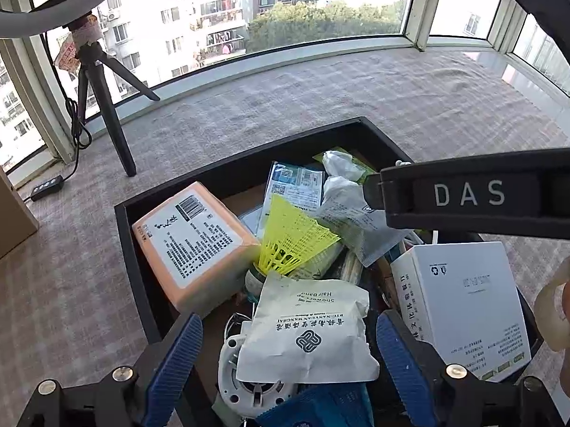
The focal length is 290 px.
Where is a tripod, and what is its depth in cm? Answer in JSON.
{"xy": [106, 106], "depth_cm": 27.6}
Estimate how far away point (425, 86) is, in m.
0.507
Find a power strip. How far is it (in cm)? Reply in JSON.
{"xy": [48, 188], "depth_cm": 31.8}
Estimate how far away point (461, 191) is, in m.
0.065
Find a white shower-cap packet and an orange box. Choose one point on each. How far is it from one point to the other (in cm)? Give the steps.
White shower-cap packet: at (310, 331), depth ≈ 15.0 cm
Orange box: at (193, 242), depth ≈ 23.3 cm
Offset across the image ≈ 10.1 cm
Depth offset = 23.3 − 15.0 = 8.3 cm
Total distance = √(offset across the image² + depth offset²) = √(10.1² + 8.3²) = 13.1 cm
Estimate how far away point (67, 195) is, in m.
0.324
